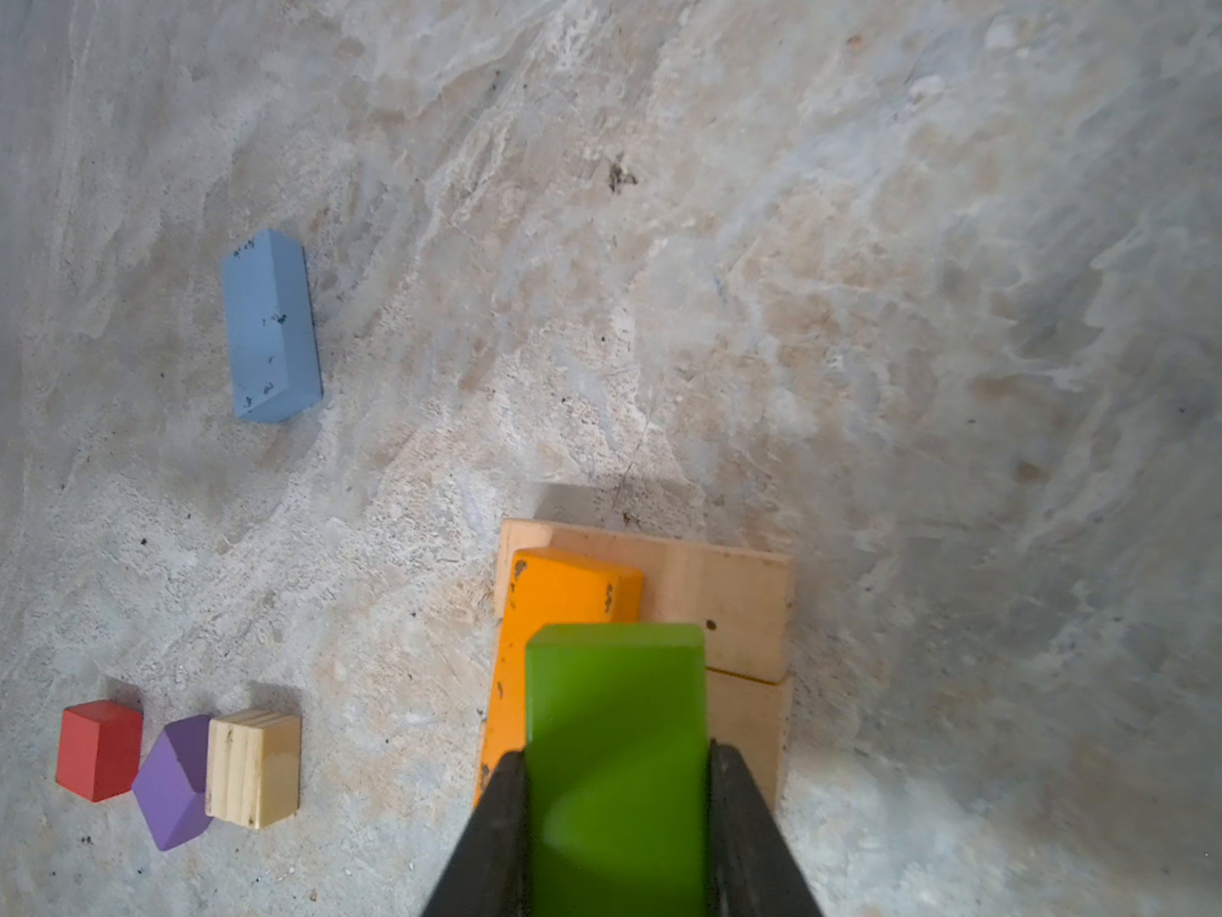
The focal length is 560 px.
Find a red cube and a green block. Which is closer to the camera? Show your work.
Red cube: at (103, 727), depth: about 22.7 cm
Green block: at (614, 754), depth: about 8.7 cm
Depths: 8.7 < 22.7
Closer to the camera: green block
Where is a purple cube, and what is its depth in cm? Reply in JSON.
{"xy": [169, 786], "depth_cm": 20.3}
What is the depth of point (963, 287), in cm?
12.3
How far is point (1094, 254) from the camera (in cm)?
11.3
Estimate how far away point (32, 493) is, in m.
0.298
